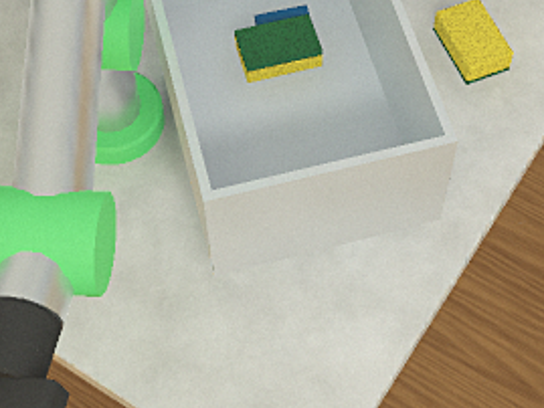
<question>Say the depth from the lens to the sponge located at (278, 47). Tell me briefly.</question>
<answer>Close to 1.33 m.</answer>
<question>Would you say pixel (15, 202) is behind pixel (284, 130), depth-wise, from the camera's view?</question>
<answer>no</answer>
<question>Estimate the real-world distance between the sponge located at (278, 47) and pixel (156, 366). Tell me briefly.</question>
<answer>It's about 0.41 m.</answer>
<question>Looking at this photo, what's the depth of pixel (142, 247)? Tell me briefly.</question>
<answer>I'd say 1.25 m.</answer>
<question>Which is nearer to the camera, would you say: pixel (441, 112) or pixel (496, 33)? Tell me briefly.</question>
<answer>Pixel (441, 112), by the look of it.</answer>
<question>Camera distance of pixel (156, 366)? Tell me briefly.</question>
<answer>1.18 m.</answer>
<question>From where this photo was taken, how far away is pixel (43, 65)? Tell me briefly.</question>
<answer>Looks like 0.99 m.</answer>
